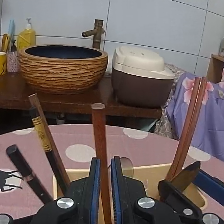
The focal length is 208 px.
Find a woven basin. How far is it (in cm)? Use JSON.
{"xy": [62, 68], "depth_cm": 70.2}
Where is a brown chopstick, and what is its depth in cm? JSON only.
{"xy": [99, 134], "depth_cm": 11.8}
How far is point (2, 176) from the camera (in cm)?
36.1
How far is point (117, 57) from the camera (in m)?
0.71
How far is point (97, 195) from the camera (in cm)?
8.6
